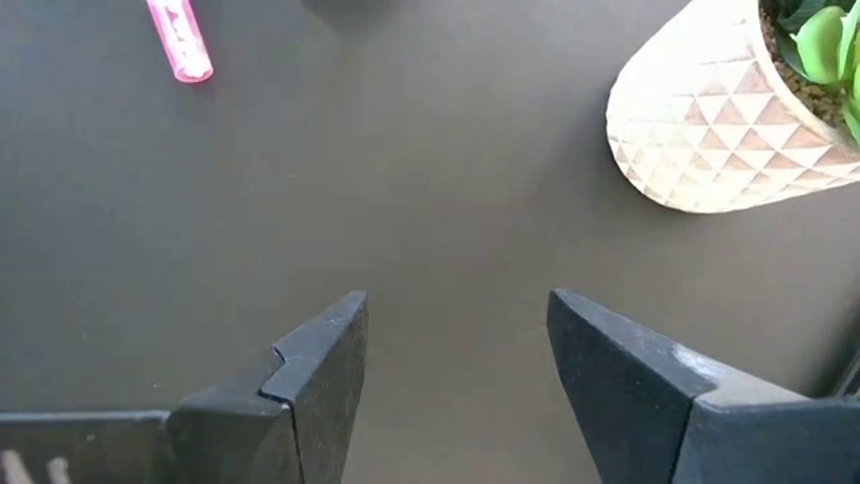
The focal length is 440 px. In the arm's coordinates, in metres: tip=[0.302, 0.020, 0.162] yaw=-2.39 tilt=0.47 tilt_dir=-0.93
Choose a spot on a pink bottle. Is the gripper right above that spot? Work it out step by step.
Pink bottle: pixel (198, 66)
Going straight down, the gripper lands at: (431, 299)
Error right in the picture: about -0.147 m
Error up in the picture: about 0.143 m
Picture right, in the arm's axes = (cos(yaw), sin(yaw)) = (cos(-2.39), sin(-2.39)) = (-0.731, -0.683)
Picture up, in the arm's axes = (-sin(yaw), cos(yaw)) = (0.683, -0.731)
Move = error right * picture right + error up * picture up = -0.147 * (-0.731, -0.683) + 0.143 * (0.683, -0.731) = (0.205, -0.004) m
Goal = tip + move = (0.302, 0.020) + (0.205, -0.004) = (0.507, 0.016) m
Distance to move = sqrt(0.205^2 + (-0.004)^2) = 0.205 m
Lined up (within 0.02 m)? 0.205 >= 0.02, so no
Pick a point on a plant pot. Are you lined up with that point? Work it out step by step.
Plant pot: pixel (723, 148)
Going straight down, the gripper lands at: (431, 299)
Error right in the picture: about 0.146 m
Error up in the picture: about 0.079 m
Picture right, in the arm's axes = (cos(yaw), sin(yaw)) = (cos(-2.39), sin(-2.39)) = (-0.731, -0.683)
Picture up, in the arm's axes = (-sin(yaw), cos(yaw)) = (0.683, -0.731)
Move = error right * picture right + error up * picture up = 0.146 * (-0.731, -0.683) + 0.079 * (0.683, -0.731) = (-0.053, -0.157) m
Goal = tip + move = (0.302, 0.020) + (-0.053, -0.157) = (0.249, -0.137) m
Distance to move = sqrt((-0.053)^2 + (-0.157)^2) = 0.166 m
Lined up (within 0.02 m)? 0.166 >= 0.02, so no
